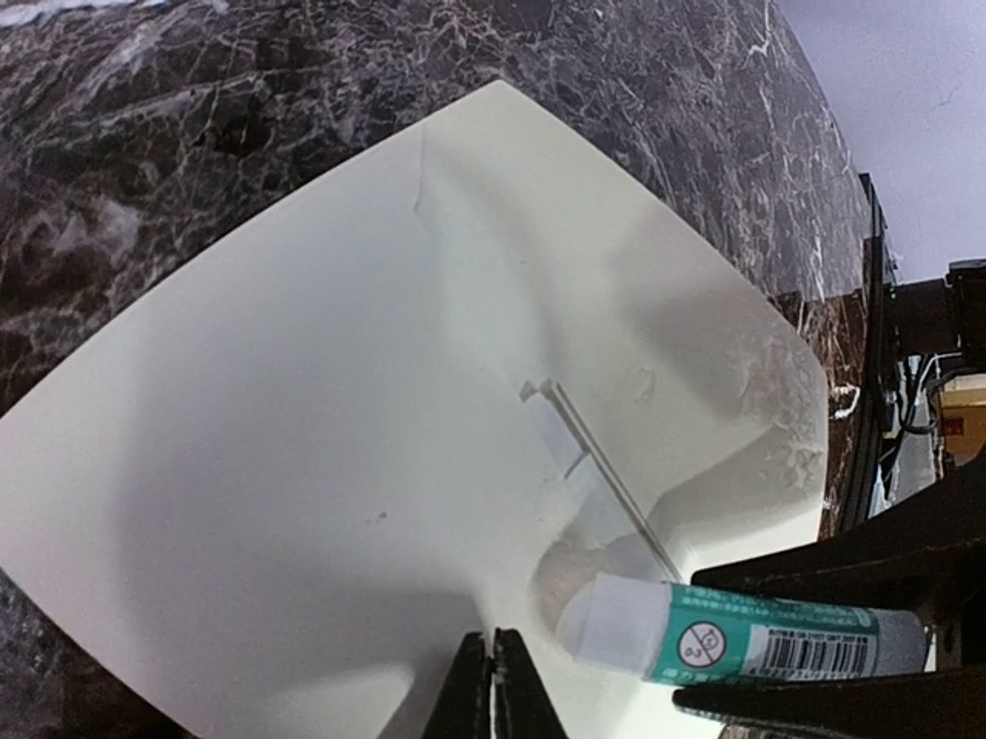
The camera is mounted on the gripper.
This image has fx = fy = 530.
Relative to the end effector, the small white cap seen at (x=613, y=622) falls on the right.
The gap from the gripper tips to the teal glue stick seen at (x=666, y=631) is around 1.4in.
